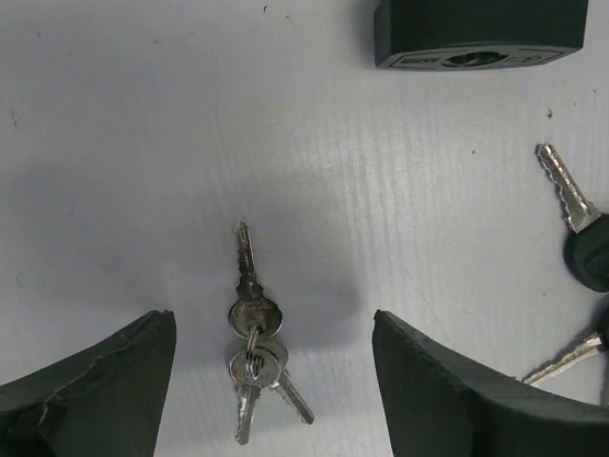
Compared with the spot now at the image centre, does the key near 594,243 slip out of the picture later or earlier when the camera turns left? Earlier
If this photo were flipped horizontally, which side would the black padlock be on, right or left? Left
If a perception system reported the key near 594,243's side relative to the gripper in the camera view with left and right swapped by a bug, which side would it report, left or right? Left
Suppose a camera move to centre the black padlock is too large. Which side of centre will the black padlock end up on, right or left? Left
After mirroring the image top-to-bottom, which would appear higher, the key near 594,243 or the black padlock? The key
